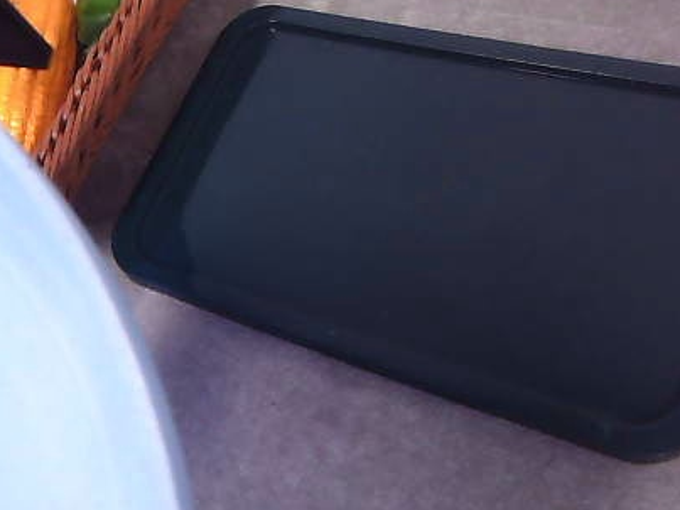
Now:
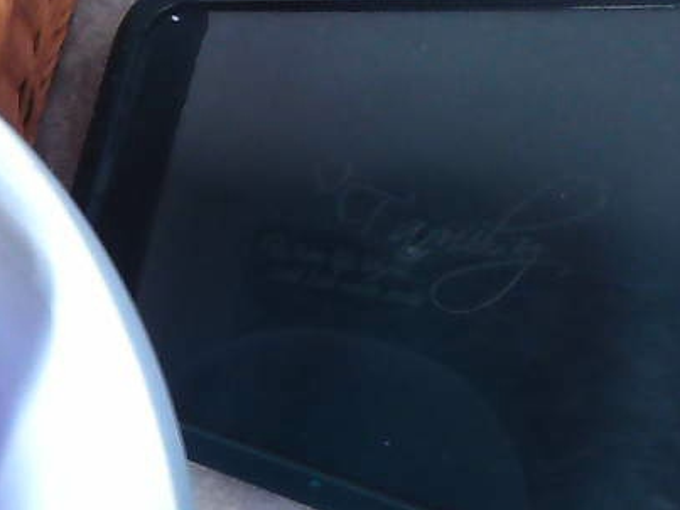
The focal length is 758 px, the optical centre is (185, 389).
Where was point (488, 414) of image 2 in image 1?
[454, 298]
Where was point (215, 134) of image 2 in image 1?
[286, 110]
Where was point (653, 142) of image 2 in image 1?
[573, 155]
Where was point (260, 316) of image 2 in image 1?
[304, 228]
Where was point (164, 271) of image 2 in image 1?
[233, 192]
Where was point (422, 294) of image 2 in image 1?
[420, 224]
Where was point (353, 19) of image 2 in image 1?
[396, 56]
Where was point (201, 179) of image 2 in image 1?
[271, 137]
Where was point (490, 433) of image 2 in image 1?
[454, 309]
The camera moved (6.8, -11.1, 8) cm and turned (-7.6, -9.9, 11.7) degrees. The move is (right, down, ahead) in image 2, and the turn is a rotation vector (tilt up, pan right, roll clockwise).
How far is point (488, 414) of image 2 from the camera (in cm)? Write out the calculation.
In image 1: (454, 298)
Lens distortion: small
With the camera's turn undone = (454, 298) rotated by (7.6, 9.9, -11.7) degrees = (585, 109)
Disparity in y = 109 - 414 = -305 px
Pixels from centre = 109 - 389 = -280 px
Depth = (focal length · move down - pixels from centre · move ahead) / disparity = (758 · (-11.1) - (-280) · 8) / (-305) = (-8413.8 - (-2240)) / (-305) = -6173.8 / (-305) = 20.2 cm
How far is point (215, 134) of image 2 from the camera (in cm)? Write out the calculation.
In image 1: (286, 110)
Lens distortion: small
With the camera's turn undone = (286, 110) rotated by (7.6, 9.9, -11.7) degrees = (357, -53)
Disparity in y = -53 - 134 = -187 px
Pixels from centre = -53 - 389 = -442 px
Depth = (focal length · move down - pixels from centre · move ahead) / disparity = (758 · (-11.1) - (-442) · 8) / (-187) = (-8413.8 - (-3536)) / (-187) = -4877.8 / (-187) = 26.1 cm
